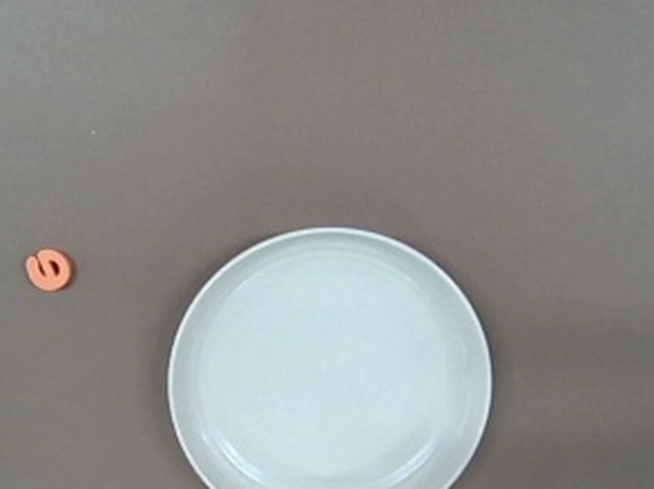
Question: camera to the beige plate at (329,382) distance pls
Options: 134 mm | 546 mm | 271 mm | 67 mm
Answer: 546 mm

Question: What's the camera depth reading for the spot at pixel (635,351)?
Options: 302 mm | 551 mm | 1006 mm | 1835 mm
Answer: 551 mm

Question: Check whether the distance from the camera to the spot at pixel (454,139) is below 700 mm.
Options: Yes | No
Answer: Yes

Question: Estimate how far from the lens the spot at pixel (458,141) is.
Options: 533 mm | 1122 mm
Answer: 533 mm

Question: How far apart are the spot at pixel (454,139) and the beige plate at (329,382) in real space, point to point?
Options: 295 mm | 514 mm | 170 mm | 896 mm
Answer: 170 mm

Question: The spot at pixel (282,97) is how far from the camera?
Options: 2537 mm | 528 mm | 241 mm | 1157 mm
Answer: 528 mm

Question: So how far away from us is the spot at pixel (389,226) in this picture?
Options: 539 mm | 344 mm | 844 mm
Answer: 539 mm

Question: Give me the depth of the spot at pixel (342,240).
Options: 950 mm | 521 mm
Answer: 521 mm

